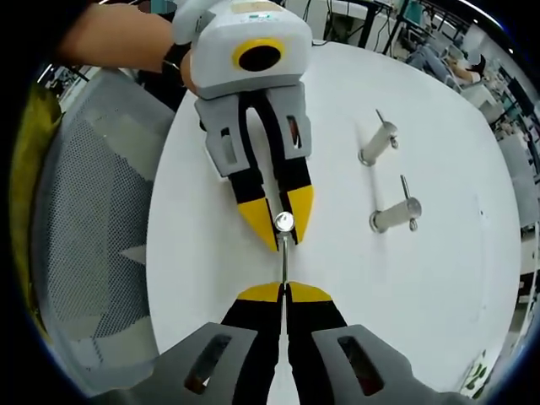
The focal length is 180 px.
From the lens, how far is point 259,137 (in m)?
0.210

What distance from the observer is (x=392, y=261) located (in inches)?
6.65

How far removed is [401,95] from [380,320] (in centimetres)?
39.9

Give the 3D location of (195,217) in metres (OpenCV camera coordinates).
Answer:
(-0.093, 0.014, 0.181)

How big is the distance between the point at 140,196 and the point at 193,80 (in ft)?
0.988

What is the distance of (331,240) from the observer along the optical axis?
0.176 meters

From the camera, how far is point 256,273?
0.166 meters

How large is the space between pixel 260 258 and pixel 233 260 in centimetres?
2.8

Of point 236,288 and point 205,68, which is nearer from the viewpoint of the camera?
point 205,68

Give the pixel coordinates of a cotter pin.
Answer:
(285, 257)

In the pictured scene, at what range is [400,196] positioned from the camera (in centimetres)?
19.2

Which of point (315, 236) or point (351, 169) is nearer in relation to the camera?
point (315, 236)

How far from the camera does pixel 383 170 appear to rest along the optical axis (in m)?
0.202

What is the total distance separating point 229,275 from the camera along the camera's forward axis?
16.4 centimetres

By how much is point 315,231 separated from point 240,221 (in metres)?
0.077

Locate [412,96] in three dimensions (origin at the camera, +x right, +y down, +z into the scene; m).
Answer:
(0.295, -0.241, 0.262)

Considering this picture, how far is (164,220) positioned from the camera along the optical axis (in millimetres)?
178
